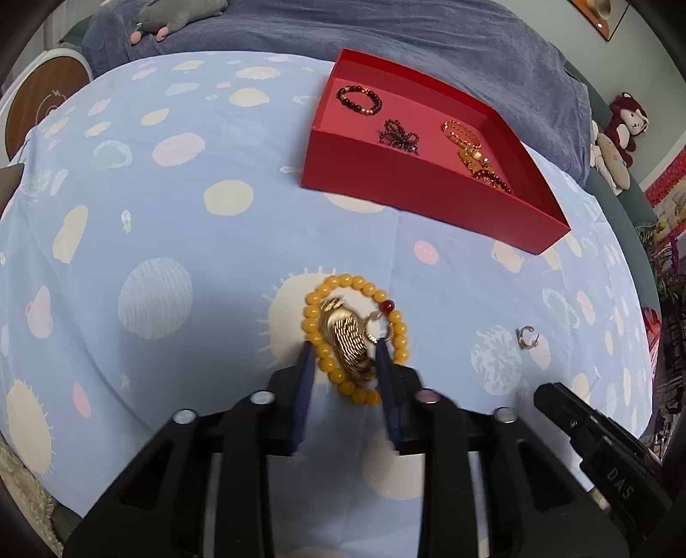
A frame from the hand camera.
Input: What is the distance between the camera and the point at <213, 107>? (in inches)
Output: 7.9 in
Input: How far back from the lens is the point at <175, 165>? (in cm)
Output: 15.6 cm
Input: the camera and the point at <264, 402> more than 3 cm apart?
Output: Yes
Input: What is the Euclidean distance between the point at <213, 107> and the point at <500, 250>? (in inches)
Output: 12.0 in
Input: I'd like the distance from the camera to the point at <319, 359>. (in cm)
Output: 12.4 cm
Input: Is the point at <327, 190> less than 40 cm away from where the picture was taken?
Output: Yes
